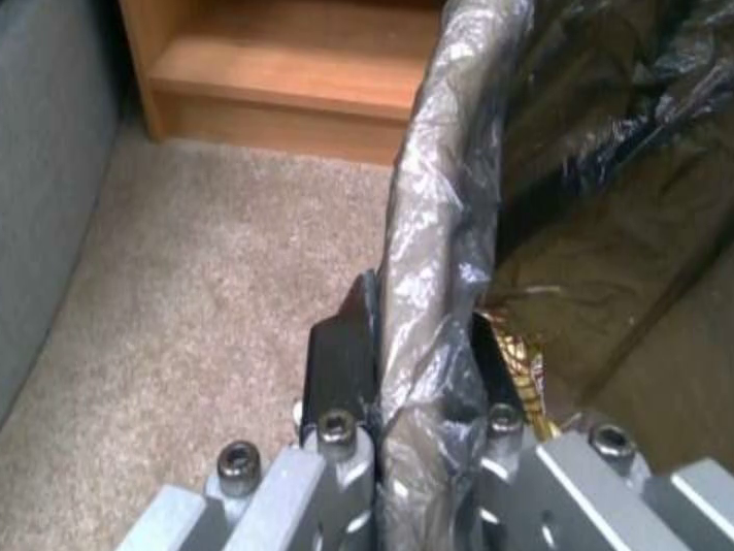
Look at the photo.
point column 151, row 237-point column 13, row 390 closer to camera	point column 13, row 390
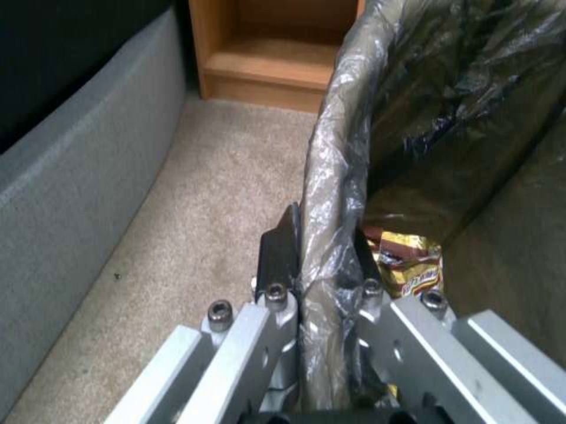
point column 202, row 169-point column 109, row 126 closer to camera	point column 109, row 126
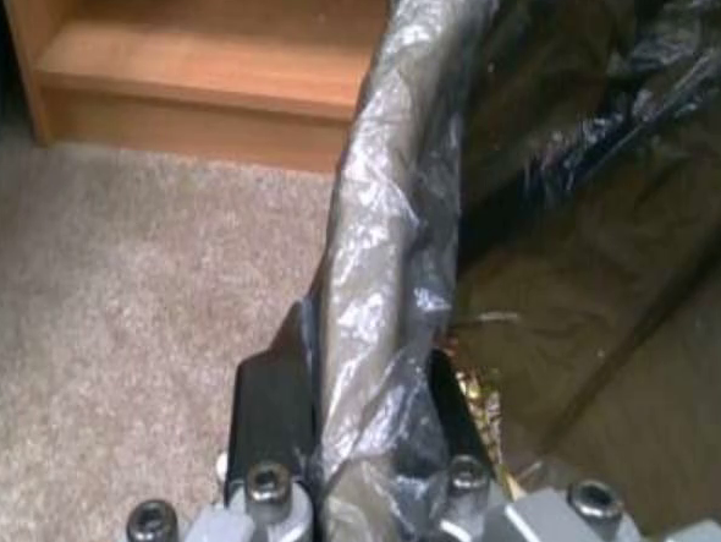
point column 146, row 379-point column 147, row 116 closer to camera	point column 146, row 379
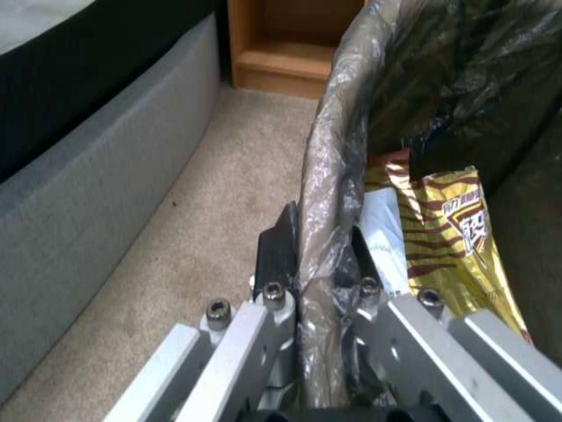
point column 241, row 203-point column 95, row 216 closer to camera	point column 95, row 216
